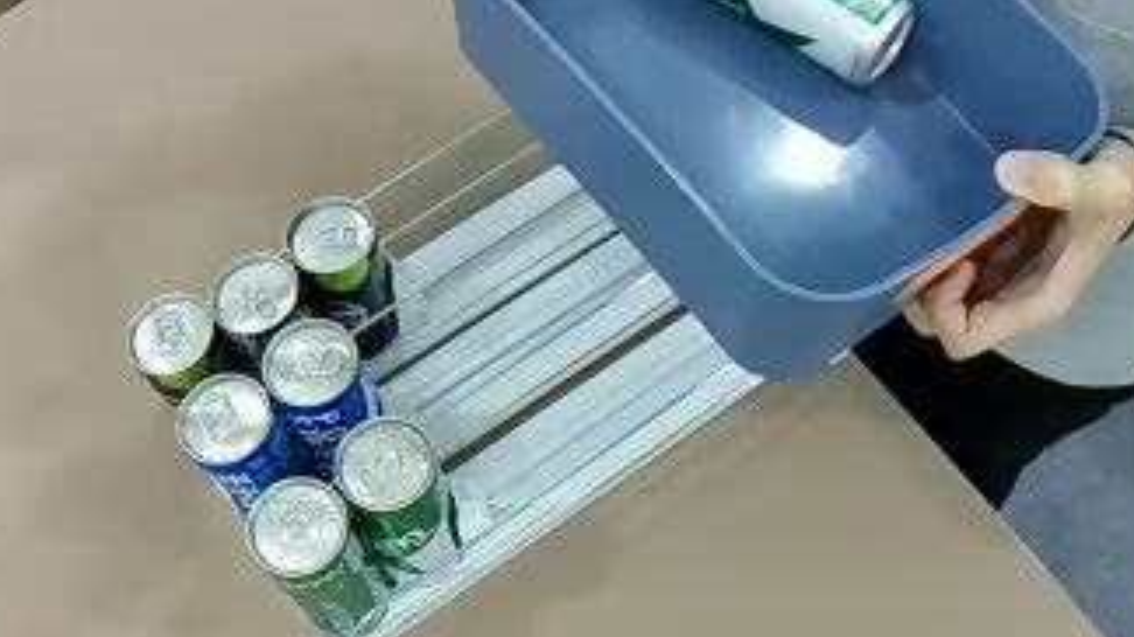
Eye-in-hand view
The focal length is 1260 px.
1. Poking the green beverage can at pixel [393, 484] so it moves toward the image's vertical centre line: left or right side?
left
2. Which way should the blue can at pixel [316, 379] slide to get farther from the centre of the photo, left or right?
left
